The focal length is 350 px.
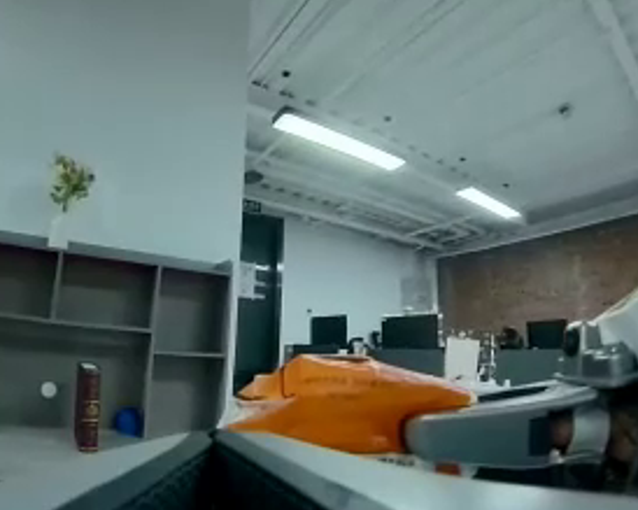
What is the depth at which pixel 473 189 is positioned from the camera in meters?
3.778

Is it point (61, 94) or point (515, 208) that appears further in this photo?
point (515, 208)

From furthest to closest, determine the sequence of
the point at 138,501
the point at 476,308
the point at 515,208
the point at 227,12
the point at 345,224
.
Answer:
the point at 476,308 > the point at 345,224 > the point at 515,208 > the point at 227,12 > the point at 138,501

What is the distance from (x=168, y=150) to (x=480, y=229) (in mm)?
5616

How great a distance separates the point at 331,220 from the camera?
4.945m

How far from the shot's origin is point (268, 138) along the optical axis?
316.2 cm

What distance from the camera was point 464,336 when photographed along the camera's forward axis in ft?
9.456

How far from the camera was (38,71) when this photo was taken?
0.962m

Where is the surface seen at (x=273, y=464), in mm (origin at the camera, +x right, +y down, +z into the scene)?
(-9, 56, 86)

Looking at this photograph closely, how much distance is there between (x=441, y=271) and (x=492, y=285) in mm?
944

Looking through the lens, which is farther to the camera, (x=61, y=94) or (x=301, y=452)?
(x=61, y=94)

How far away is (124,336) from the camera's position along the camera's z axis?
3.321ft

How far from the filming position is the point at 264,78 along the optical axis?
2.502 m

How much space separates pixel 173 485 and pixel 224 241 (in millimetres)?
1309

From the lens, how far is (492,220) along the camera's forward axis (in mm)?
5577

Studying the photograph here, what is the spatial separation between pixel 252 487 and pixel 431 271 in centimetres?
677.5

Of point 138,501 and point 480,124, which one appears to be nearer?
point 138,501

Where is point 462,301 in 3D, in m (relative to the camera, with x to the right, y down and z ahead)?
(2.446, 0.762, 6.153)

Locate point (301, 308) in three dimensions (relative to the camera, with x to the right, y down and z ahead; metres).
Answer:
(-0.212, 0.700, 4.643)

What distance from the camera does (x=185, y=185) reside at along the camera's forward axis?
1.270 meters

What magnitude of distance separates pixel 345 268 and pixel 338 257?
0.658ft

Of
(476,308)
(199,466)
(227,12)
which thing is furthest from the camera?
(476,308)

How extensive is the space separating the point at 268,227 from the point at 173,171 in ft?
11.071
